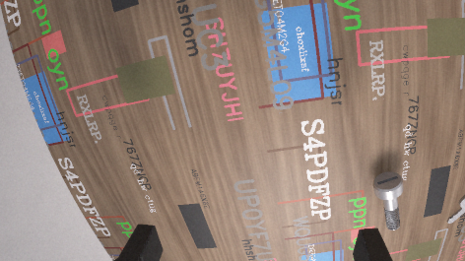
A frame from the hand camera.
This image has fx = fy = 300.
Going 10 cm along the direction the fingers point: short of the bolt still?
(A) Yes
(B) No
B
With respect to the gripper, is the bolt located on the left or on the right?
(A) left
(B) right
B
I need to know whether the point at (266, 49) is less than 17 cm from the hand's fingertips.
(A) Yes
(B) No
A
How far forward along the gripper's axis does the point at (140, 88) sit relative to the gripper's fingertips?
(A) 10 cm
(B) 7 cm
B
Estimate how far the point at (140, 88) sits to the left or right of the gripper tips.
(A) 8 cm to the right
(B) 8 cm to the left
B
Estimate how much forward motion is left before the fingertips draw level with the point at (308, 24).
(A) 8 cm
(B) 3 cm
(C) 5 cm
(D) 12 cm
A
Test item: indicate whether the point at (308, 24) is located left or right of the gripper.
(A) right
(B) left
A
Where does the point at (140, 88) lie vertically with respect to the gripper's line of approach, according to the wrist camera?
(A) 6 cm up
(B) 6 cm down
A
